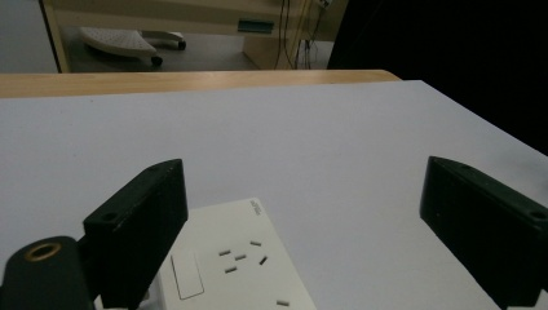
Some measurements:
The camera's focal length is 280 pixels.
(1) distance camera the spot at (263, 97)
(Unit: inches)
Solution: 16.6 inches
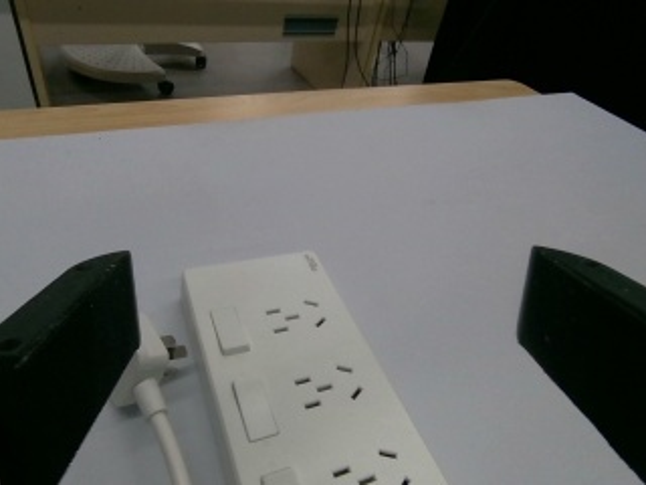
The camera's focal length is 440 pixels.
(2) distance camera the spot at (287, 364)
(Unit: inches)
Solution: 8.5 inches
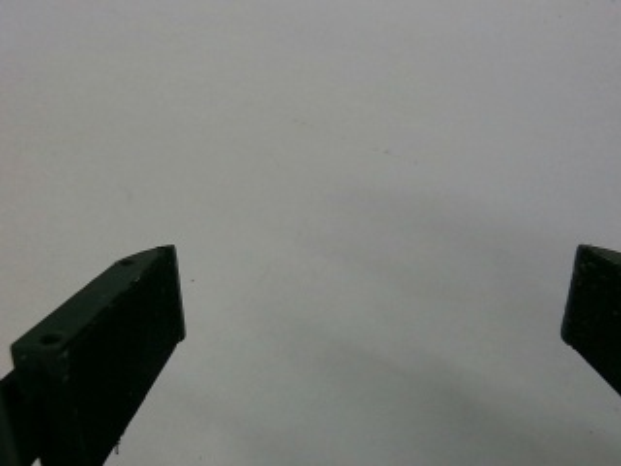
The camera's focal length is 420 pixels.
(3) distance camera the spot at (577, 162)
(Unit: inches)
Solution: 6.9 inches
